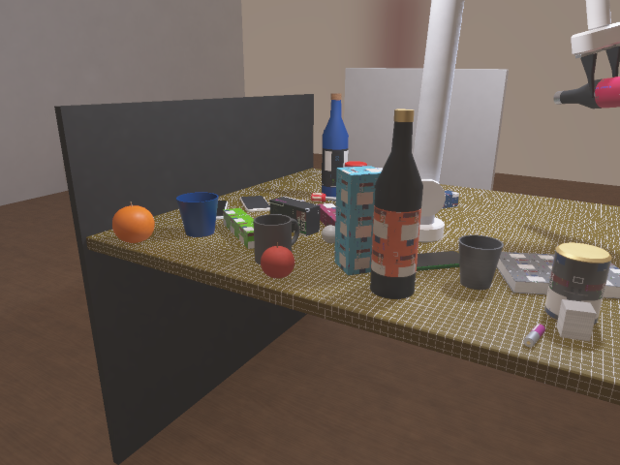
the box at (x=297, y=212) observed depth (cm): 105.6
distance camera to the mug at (x=273, y=232) (cm): 87.0
the point at (x=336, y=219) to the can at (x=577, y=277) depth separation (cm): 22.5
